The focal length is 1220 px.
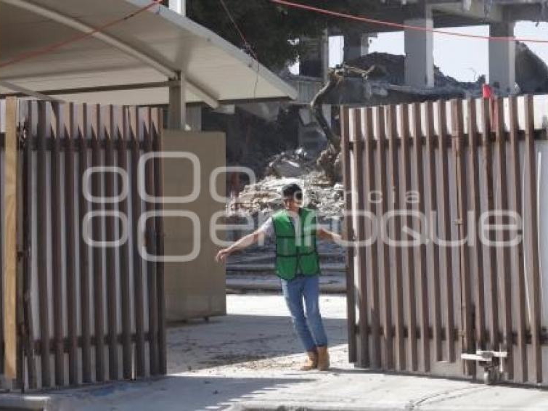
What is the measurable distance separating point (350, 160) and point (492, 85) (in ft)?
183

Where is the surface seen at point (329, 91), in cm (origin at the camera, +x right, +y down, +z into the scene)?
(143, -297, 3181)

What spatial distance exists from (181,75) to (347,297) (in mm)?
5958

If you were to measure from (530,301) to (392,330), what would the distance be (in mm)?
1555

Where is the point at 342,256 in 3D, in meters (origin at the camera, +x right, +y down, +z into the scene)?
(1.66, 1.23, 29.39)

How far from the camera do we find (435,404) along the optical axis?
31.0 feet

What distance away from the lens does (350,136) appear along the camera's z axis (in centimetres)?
1131

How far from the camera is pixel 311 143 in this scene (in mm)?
57047

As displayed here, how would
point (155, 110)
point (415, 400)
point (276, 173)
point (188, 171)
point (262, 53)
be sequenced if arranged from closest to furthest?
point (415, 400), point (155, 110), point (188, 171), point (262, 53), point (276, 173)

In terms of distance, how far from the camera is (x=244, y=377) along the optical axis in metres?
11.4

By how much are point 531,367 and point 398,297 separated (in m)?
1.43

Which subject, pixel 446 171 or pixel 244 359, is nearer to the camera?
pixel 446 171

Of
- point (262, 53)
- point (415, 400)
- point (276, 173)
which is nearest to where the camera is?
point (415, 400)

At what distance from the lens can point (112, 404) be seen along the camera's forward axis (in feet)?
33.5

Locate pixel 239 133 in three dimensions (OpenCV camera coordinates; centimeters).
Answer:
(-161, -331, 5677)

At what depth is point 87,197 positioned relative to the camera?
10.9 m

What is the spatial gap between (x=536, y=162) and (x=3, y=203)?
14.6 ft

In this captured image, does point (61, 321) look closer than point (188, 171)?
Yes

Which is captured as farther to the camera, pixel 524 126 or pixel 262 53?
pixel 262 53

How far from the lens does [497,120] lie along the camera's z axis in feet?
33.3

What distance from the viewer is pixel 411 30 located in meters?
62.2

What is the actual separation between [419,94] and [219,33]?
26881mm

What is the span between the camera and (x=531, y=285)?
32.6 ft
